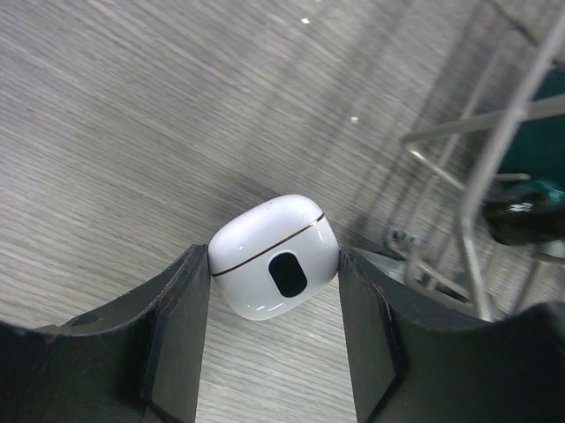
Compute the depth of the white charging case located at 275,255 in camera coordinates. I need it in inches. approximately 5.3 inches
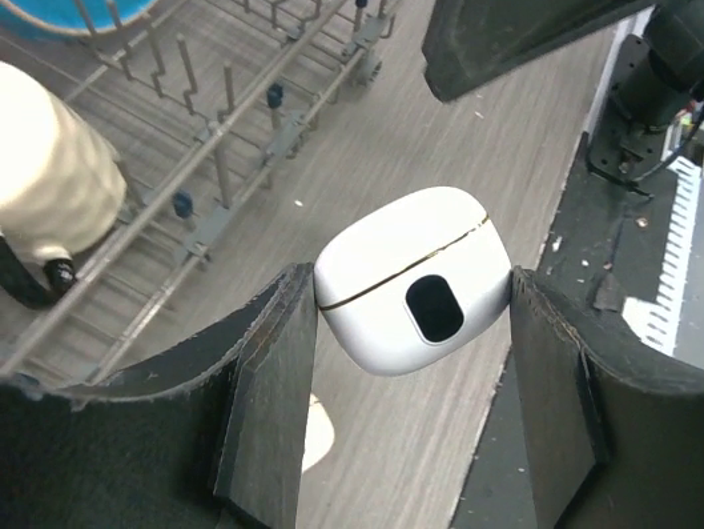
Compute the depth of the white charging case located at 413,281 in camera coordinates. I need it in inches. approximately 5.3 inches
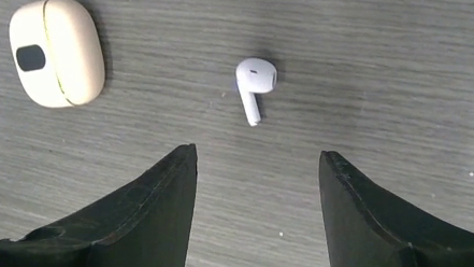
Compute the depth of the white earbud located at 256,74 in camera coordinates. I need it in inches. approximately 7.2 inches
